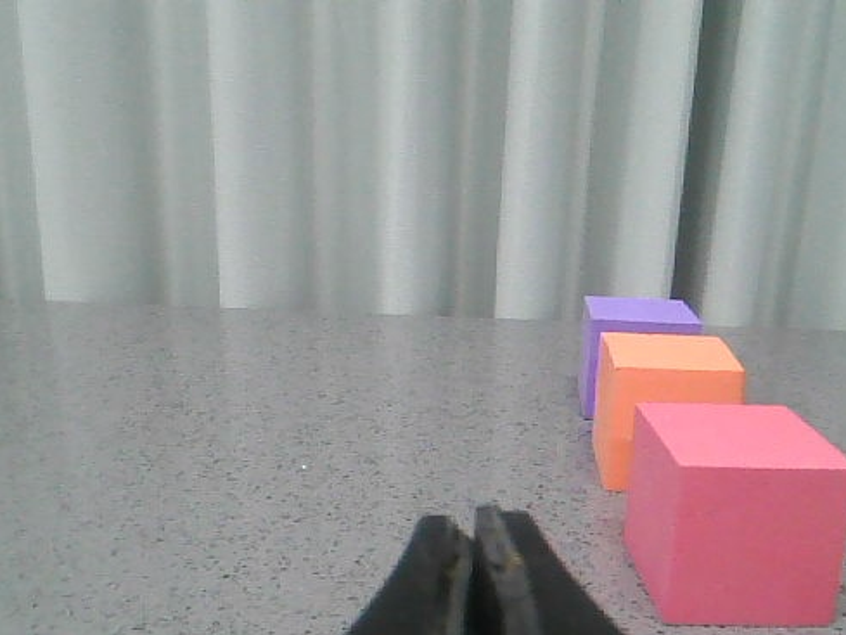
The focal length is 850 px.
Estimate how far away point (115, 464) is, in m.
0.406
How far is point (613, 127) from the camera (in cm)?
68.6
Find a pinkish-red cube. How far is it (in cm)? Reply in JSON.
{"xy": [739, 502], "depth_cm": 28.3}
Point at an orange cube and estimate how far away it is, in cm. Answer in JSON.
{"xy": [644, 367], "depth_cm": 37.8}
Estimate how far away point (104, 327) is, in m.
0.637
